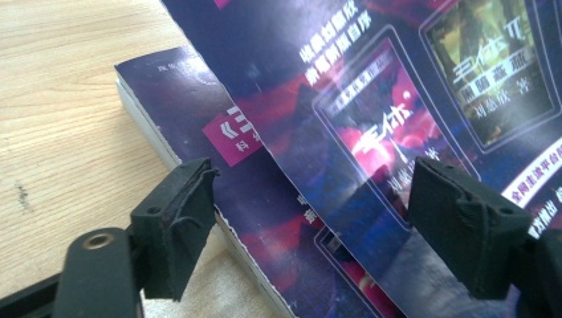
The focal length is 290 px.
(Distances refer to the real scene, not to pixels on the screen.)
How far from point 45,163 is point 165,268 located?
0.372 feet

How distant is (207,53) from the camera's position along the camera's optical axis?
0.099 meters

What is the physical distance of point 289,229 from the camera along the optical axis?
4.31 inches

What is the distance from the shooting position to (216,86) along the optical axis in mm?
143

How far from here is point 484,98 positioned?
125 mm

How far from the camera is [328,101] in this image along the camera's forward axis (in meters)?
0.110

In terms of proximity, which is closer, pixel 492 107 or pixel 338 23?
pixel 338 23

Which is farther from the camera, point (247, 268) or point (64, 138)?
point (64, 138)

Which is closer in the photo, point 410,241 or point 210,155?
point 410,241

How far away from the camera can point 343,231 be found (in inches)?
4.30

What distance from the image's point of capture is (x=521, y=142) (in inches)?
5.20

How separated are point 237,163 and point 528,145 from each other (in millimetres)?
134

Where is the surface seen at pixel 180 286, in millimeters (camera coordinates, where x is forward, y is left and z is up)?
(72, 25, -32)

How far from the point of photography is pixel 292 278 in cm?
10.0

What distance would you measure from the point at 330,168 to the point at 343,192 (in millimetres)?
11

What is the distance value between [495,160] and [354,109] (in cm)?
7.3

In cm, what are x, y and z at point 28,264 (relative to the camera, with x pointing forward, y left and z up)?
(11.1, 9.9, -4.1)

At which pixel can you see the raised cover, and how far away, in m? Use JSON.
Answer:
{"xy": [398, 119], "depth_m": 0.117}
